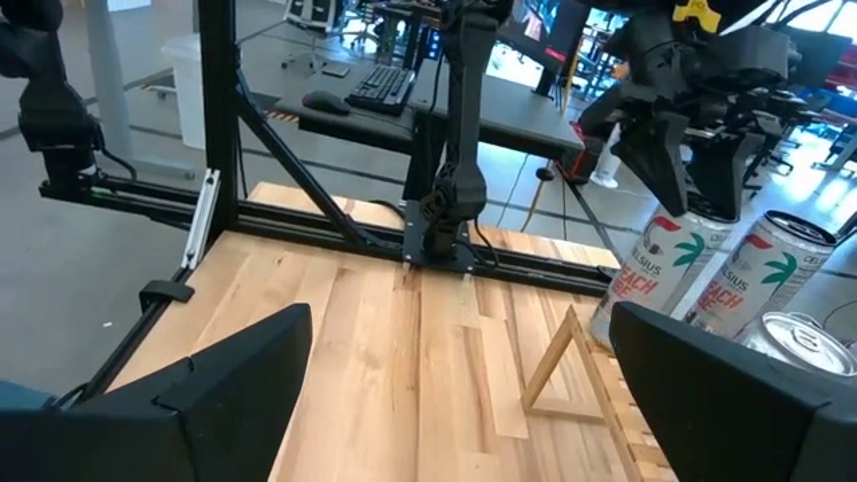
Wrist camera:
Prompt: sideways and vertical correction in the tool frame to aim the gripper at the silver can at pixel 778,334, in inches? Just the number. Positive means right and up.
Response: +8.8, -3.9

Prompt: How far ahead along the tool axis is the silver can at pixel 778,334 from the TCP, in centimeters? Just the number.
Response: 15.1

